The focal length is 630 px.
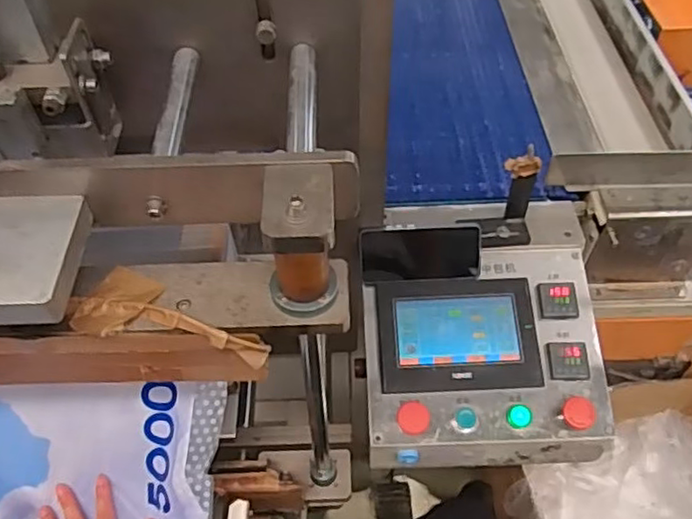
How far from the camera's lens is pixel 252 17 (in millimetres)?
590

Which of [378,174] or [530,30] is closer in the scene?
[378,174]

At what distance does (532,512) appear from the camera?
1.029 metres

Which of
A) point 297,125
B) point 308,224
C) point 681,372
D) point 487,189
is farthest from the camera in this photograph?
point 681,372

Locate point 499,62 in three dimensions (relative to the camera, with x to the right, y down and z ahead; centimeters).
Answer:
(28.3, -36.4, 115.6)

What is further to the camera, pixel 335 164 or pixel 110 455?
pixel 110 455

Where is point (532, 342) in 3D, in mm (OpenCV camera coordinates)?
(244, 108, 818)

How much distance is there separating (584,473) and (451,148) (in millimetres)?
753

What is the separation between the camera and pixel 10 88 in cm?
54.3

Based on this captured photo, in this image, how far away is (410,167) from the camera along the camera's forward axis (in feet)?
3.235

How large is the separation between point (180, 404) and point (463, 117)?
2.235 feet

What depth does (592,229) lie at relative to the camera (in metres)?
0.937

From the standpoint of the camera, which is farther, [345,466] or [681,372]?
[681,372]

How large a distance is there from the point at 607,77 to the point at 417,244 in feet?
1.800

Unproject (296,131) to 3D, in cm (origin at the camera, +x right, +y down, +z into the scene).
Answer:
(-4.2, -10.8, 53.0)

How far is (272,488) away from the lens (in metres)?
0.751

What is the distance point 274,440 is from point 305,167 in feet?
1.752

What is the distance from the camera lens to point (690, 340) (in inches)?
42.58

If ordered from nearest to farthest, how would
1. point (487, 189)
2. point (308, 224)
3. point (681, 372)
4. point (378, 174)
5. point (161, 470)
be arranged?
point (308, 224) < point (161, 470) < point (378, 174) < point (487, 189) < point (681, 372)

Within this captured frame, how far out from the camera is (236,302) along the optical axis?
0.493m

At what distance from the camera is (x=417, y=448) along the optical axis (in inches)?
30.87

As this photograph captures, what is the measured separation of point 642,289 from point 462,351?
0.382 m

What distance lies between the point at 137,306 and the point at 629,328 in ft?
2.837
